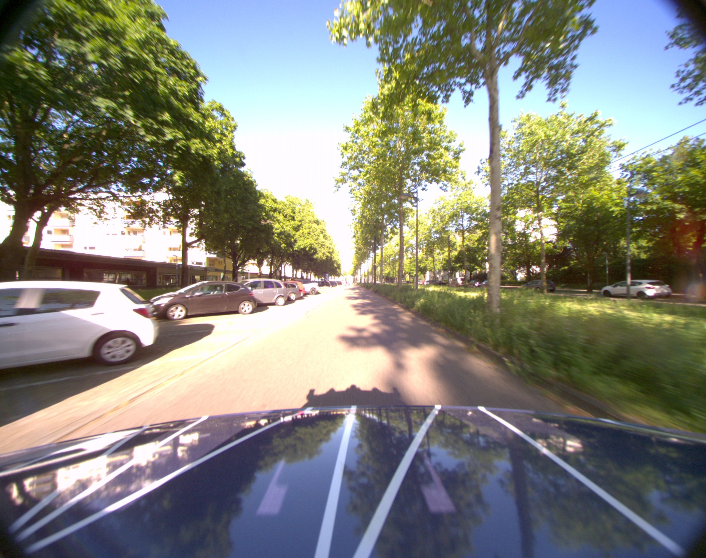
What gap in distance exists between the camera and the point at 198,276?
138ft

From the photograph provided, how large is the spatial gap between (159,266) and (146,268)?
2.02 m

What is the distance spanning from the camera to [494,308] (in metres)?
6.21

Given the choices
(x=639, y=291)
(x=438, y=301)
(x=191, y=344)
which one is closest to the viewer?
(x=191, y=344)

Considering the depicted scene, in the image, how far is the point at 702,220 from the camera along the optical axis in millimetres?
15458

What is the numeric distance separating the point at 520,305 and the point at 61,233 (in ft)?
241

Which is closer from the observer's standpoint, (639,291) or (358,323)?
(358,323)

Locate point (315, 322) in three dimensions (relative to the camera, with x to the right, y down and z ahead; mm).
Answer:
(-1575, 1646, 10142)

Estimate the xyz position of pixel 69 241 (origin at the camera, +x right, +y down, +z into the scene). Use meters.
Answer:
(-53.12, -7.53, 46.18)

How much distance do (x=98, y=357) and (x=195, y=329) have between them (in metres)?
4.14

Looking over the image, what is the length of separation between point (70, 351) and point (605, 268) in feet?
151

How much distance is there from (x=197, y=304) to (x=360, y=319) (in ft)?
21.2

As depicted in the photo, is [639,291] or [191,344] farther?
[639,291]

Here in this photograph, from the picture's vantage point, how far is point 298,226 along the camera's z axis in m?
37.6

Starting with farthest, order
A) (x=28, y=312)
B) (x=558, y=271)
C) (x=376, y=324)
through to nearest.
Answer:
(x=558, y=271) → (x=376, y=324) → (x=28, y=312)

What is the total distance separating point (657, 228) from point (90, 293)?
3064 cm

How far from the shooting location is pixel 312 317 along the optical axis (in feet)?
37.7

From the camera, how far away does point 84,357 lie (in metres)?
4.22

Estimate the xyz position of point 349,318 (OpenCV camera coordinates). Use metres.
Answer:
(-0.20, 1.59, 10.67)

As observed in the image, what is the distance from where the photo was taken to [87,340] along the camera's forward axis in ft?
13.9

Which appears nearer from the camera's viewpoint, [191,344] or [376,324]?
[191,344]

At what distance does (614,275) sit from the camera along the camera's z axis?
30.8 m

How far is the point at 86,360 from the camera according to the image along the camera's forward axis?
14.1ft
